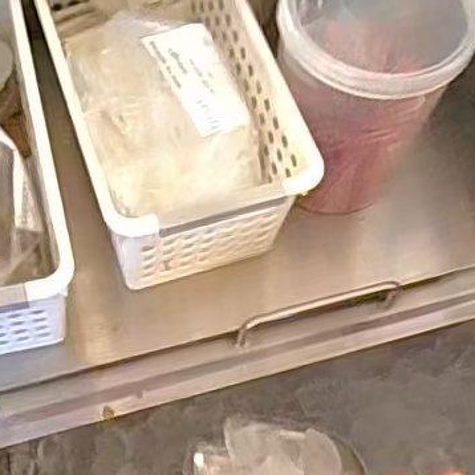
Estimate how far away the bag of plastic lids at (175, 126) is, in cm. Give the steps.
Opposite edges: (126, 11), (192, 207)
Actual size ≈ 13.3 cm
Size in the image = sqrt((192 - 126)^2 + (207 - 11)^2) = 207 px
Focal length ≈ 740 px
Depth = focal length * actual size / size in the image = 740 * 13.3 / 207 = 47.5 cm
